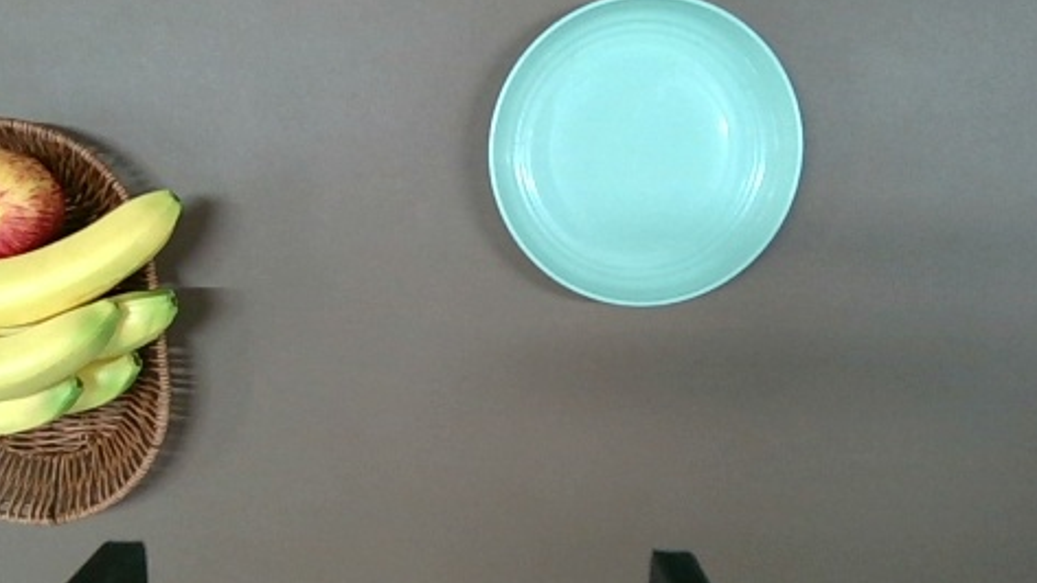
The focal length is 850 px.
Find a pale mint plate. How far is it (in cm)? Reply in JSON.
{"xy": [645, 145], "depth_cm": 56.0}
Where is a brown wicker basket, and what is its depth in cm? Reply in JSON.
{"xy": [33, 476], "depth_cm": 60.1}
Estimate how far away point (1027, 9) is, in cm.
54.3
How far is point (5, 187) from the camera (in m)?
0.514
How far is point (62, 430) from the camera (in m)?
0.602
